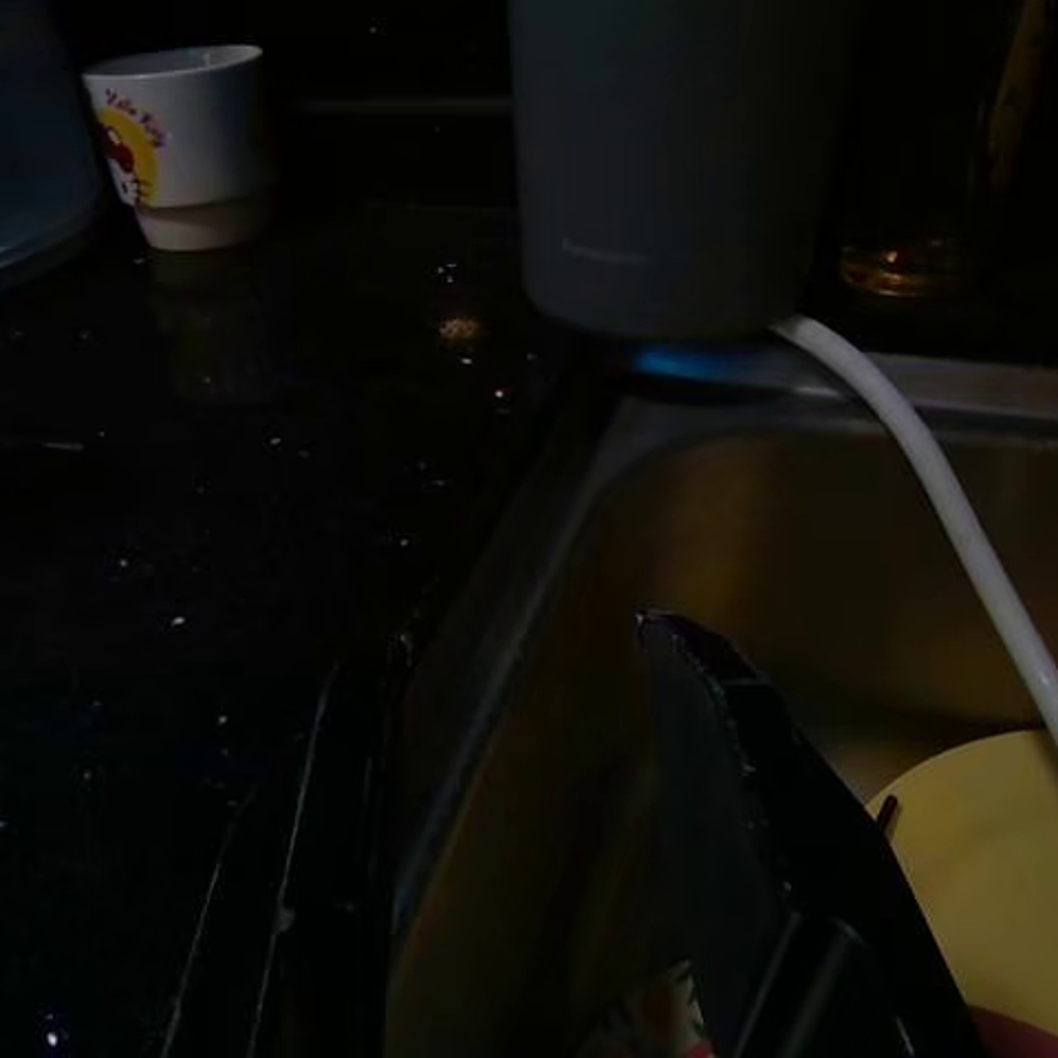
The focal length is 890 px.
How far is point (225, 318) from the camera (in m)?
0.37
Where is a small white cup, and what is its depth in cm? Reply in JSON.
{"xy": [179, 115], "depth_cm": 41.1}
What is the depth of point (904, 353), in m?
0.33
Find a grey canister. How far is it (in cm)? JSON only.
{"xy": [673, 120], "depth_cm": 28.2}
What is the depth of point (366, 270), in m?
0.41
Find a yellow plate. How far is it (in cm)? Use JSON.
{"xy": [1045, 942], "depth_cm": 32.7}
